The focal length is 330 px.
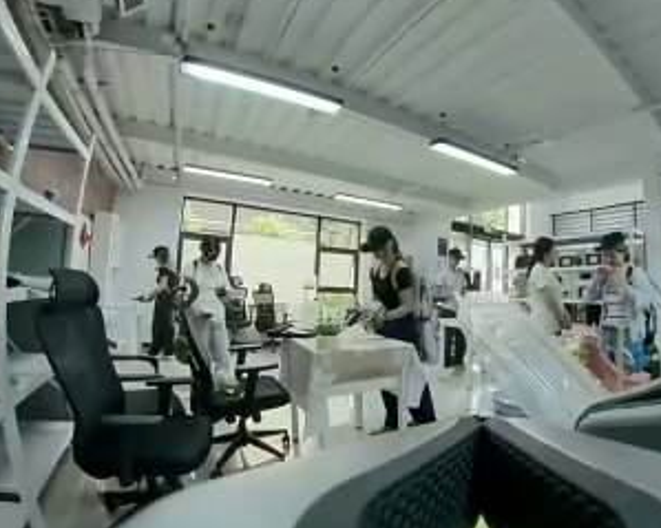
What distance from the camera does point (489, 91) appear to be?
2613 millimetres

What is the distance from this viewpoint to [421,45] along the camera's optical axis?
7.415ft

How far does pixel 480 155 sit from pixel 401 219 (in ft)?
7.525

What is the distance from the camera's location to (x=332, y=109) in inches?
107.94

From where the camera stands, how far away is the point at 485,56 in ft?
7.150

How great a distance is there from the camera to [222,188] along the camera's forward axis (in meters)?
5.945

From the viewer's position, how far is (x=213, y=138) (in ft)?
15.062

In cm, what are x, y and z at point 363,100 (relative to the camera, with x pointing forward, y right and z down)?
(310.5, 23.5, -157.3)

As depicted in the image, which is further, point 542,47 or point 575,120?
point 575,120

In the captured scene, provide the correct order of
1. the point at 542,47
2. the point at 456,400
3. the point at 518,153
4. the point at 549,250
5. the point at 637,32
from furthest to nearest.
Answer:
1. the point at 518,153
2. the point at 456,400
3. the point at 549,250
4. the point at 542,47
5. the point at 637,32

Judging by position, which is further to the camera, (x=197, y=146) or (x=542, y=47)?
(x=197, y=146)

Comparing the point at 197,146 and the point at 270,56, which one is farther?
the point at 197,146

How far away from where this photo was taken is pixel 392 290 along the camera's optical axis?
236.1 centimetres

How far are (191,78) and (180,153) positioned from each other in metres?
1.818

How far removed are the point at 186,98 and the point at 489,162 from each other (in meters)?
3.412

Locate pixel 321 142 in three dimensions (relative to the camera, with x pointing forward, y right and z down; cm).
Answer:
(441.4, -17.5, -157.4)

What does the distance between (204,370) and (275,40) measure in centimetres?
240.4

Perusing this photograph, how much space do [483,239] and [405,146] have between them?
6.008ft

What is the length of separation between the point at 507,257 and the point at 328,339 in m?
3.713

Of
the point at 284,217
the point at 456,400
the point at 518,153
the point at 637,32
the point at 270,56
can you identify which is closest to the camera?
the point at 637,32

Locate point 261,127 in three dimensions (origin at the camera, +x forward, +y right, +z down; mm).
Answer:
(4188, -908, -1645)

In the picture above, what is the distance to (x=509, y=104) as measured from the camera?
2.730 metres

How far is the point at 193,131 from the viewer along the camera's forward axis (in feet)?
14.758
